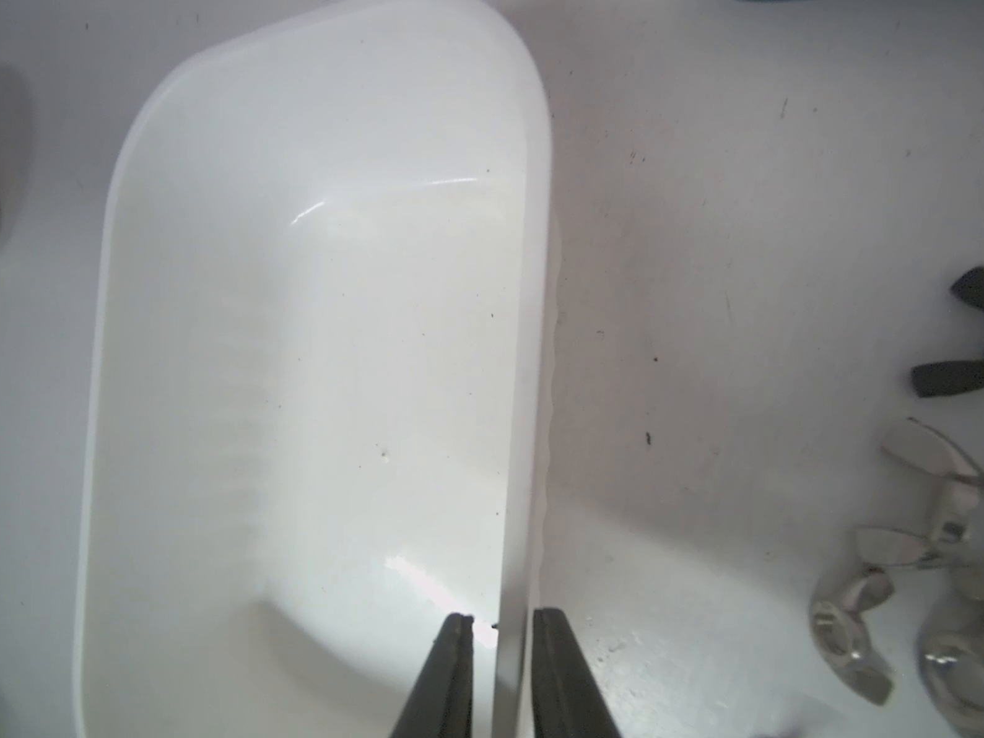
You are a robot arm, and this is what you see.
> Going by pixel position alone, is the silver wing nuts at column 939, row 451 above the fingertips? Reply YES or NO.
YES
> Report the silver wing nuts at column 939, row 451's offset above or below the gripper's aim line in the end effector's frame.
up by 0.9 inches
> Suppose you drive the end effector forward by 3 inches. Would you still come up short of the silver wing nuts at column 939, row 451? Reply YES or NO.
NO
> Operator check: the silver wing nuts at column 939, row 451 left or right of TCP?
right
